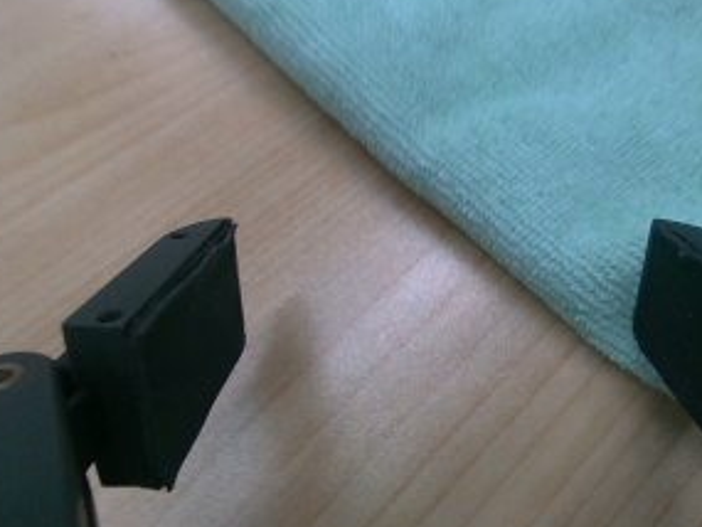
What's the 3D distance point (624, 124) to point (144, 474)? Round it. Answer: I get 11 cm.
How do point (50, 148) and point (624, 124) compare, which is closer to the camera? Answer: point (624, 124)
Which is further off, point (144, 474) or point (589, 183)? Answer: The more distant is point (589, 183).
